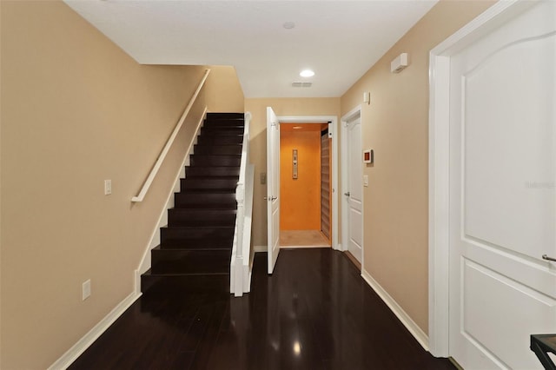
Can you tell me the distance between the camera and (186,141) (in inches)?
155

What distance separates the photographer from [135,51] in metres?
2.32

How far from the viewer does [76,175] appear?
180 cm

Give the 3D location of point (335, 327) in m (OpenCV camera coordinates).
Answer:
(0.46, 1.13, 2.06)

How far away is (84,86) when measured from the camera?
73.2 inches

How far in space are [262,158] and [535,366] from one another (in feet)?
11.1

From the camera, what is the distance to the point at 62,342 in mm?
1669

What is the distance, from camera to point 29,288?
4.75 feet

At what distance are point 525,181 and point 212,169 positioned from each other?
11.3 feet

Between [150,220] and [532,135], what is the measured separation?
123 inches

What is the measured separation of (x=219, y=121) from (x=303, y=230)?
9.44 ft

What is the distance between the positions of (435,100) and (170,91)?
3.04 metres

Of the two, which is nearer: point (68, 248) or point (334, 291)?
point (68, 248)

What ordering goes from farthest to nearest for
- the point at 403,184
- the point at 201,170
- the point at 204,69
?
the point at 204,69, the point at 201,170, the point at 403,184

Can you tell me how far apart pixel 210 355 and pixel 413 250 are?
5.40ft

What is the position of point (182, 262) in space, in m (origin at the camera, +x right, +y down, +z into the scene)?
(-1.00, 0.82, 2.75)

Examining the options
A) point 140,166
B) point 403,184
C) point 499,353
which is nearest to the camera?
point 499,353

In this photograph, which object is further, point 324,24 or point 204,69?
point 204,69

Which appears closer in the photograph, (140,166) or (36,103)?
(36,103)

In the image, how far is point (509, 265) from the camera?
4.27 ft

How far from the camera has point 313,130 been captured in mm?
5688

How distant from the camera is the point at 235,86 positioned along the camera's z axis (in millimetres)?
5645

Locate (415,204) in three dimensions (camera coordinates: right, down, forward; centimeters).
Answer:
(104, 15, 196)
